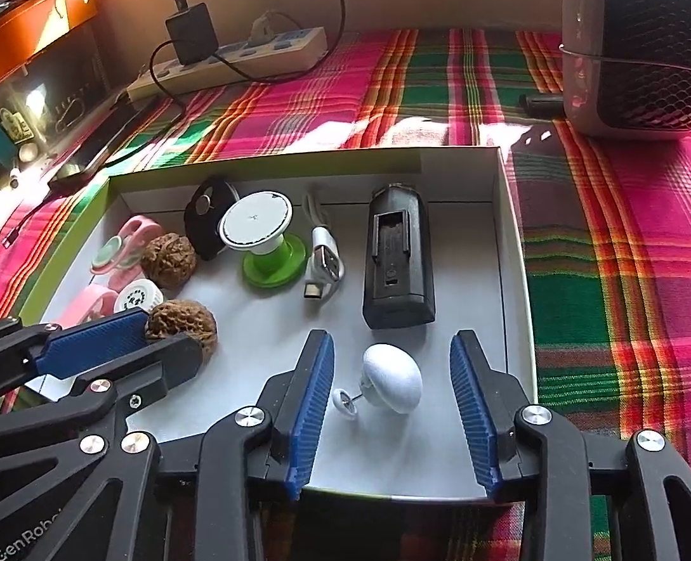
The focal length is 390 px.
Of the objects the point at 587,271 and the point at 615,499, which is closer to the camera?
the point at 615,499

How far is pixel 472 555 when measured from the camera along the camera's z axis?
0.098 metres

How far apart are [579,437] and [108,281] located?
0.720 ft

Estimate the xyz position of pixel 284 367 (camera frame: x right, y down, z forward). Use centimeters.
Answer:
(-2.5, 3.5, 15.4)

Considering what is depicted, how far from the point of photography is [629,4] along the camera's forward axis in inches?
4.96

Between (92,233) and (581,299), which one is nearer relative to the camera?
(581,299)

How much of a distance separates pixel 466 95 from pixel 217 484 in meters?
0.291

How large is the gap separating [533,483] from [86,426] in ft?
0.372

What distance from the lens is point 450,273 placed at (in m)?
0.165

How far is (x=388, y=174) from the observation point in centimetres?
18.3

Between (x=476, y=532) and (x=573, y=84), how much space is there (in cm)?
23.8

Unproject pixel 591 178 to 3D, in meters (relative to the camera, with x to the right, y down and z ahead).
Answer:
(0.139, -0.056, 0.185)

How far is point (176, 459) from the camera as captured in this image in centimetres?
7.5

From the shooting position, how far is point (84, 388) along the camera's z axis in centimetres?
10.0

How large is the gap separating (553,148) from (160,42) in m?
0.546

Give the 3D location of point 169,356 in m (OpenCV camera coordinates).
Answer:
(-0.064, 0.028, 0.130)

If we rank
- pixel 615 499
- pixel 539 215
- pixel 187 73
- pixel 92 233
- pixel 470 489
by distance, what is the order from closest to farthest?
pixel 615 499
pixel 470 489
pixel 539 215
pixel 92 233
pixel 187 73

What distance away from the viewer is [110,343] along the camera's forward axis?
0.141 m

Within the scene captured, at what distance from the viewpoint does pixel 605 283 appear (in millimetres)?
145

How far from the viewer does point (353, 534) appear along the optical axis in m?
0.111

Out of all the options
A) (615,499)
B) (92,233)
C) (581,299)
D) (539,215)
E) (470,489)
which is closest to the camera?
(615,499)

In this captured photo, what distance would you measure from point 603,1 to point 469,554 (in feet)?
0.842

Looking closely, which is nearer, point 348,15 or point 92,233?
point 92,233
